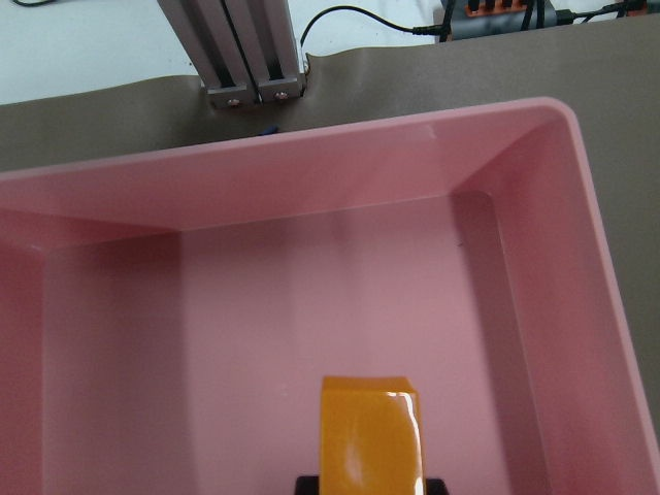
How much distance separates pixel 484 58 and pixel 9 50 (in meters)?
0.461

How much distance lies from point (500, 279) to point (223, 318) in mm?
177

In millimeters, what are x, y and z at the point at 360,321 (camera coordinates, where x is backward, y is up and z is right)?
(-300, -47, 18)

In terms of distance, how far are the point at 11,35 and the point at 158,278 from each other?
362mm

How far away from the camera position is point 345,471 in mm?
117

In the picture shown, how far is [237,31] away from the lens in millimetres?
261

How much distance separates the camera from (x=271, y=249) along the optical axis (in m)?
0.312

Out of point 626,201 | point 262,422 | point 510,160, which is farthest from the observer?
point 626,201

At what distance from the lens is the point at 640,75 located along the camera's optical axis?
0.328 meters

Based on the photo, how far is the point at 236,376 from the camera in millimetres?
295

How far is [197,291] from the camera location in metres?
0.308

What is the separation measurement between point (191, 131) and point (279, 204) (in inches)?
3.69

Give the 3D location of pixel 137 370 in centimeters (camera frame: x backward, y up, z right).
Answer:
(-29.9, -7.8, -12.2)

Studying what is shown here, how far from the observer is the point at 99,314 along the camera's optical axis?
1.012ft

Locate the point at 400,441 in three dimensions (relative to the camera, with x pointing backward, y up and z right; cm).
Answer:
(-11.7, -4.8, 1.7)

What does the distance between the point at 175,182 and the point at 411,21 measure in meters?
0.324

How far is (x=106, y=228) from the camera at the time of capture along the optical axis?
0.299m

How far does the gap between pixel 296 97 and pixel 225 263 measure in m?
0.125

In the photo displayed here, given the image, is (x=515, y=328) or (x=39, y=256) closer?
(x=515, y=328)

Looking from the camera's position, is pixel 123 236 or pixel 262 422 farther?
pixel 123 236

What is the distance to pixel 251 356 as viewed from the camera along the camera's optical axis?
0.977 ft

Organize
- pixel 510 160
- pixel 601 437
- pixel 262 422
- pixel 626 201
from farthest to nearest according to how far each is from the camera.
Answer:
1. pixel 626 201
2. pixel 262 422
3. pixel 510 160
4. pixel 601 437

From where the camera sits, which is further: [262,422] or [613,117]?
[613,117]
